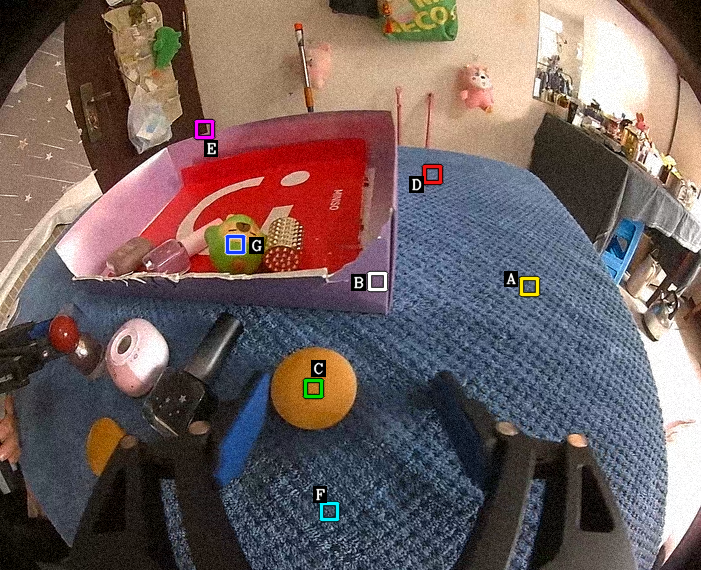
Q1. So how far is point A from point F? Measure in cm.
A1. ~18.3 centimetres

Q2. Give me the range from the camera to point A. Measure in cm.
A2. ~16.0 centimetres

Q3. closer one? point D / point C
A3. Point C

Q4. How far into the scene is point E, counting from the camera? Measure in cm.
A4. ~112.8 centimetres

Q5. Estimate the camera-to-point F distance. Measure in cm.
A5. ~8.9 centimetres

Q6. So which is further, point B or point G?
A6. Point G

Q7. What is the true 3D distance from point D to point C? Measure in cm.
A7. ~27.0 centimetres

